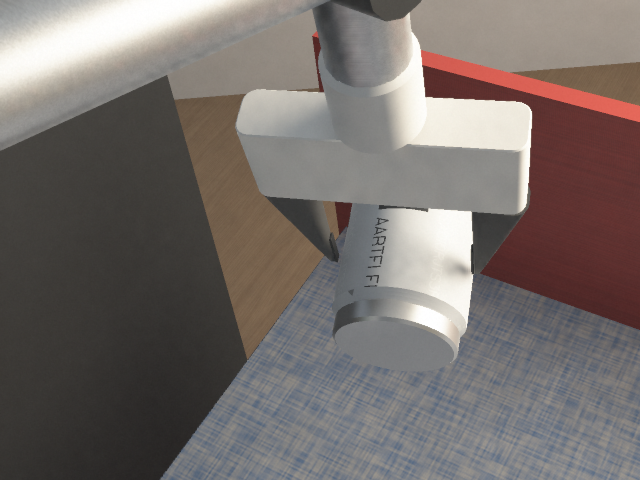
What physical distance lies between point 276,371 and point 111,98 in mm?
718

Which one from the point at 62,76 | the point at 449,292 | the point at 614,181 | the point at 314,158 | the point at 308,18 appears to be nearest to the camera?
the point at 62,76

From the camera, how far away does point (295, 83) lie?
2656 millimetres

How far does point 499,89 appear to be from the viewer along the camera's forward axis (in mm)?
853

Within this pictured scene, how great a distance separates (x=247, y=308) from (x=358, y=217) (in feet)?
5.155

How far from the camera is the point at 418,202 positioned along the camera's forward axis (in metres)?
0.508

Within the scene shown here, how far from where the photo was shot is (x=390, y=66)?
1.363ft

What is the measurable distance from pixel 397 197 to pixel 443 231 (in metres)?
0.087

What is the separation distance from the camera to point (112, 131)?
107.8cm

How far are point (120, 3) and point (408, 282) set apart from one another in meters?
0.316

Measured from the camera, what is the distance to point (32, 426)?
3.682ft

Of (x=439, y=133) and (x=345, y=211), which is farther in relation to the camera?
(x=345, y=211)

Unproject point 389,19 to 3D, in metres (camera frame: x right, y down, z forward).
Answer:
(0.027, -0.086, 0.369)

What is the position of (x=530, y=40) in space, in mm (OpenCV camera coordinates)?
(563, -533, 2544)

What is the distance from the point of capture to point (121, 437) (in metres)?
1.302

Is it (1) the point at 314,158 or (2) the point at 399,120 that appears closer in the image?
(2) the point at 399,120

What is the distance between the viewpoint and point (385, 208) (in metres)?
0.595

